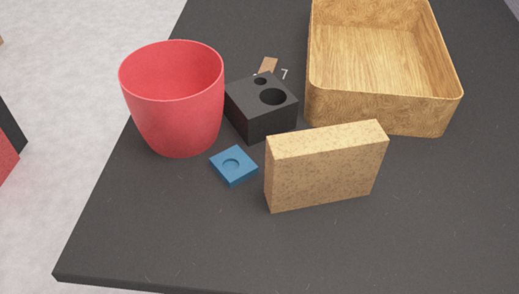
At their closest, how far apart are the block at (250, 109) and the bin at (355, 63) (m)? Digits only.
0.027
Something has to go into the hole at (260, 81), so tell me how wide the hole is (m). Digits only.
0.025
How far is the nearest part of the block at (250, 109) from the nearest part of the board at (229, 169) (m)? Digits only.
0.021
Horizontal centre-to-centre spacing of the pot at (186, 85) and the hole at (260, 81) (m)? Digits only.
0.163
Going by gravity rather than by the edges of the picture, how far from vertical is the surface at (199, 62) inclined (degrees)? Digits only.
3
